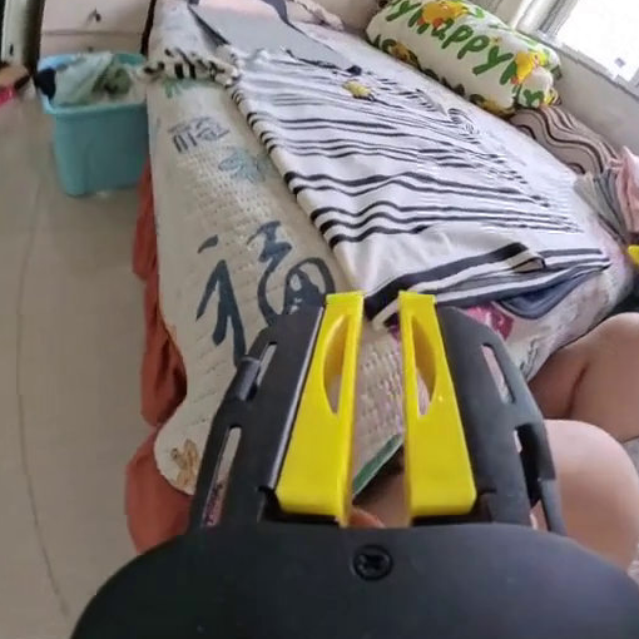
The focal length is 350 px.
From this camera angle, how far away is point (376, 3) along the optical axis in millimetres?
1745

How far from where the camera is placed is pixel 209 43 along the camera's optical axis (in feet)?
2.18

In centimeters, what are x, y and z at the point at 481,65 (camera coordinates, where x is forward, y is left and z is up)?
(130.5, -75.4, 124.4)

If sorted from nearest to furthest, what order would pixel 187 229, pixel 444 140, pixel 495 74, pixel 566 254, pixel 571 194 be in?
pixel 187 229 → pixel 566 254 → pixel 444 140 → pixel 571 194 → pixel 495 74

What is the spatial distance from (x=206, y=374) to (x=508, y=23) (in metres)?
2.59

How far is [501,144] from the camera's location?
0.89 meters

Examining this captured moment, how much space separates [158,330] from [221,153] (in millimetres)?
210

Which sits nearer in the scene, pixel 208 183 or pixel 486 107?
pixel 208 183

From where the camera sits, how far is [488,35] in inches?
49.41

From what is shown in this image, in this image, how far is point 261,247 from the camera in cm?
26.7

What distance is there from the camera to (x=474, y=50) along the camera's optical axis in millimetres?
1299

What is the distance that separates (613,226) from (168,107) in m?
1.13

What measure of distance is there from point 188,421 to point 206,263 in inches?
4.81

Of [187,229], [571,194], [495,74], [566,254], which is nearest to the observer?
[187,229]

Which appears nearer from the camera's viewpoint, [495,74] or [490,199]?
[490,199]

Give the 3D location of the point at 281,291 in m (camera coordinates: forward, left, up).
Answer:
(0.246, 0.027, 0.020)

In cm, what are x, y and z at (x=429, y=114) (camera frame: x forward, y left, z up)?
(67.4, -23.4, 45.9)

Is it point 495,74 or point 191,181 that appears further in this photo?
point 495,74

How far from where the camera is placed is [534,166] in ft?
2.88

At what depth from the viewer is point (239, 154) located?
0.34m

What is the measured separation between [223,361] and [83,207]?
3.117 feet

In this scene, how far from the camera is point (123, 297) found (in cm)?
74.2

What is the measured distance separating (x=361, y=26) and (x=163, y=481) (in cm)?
264.7
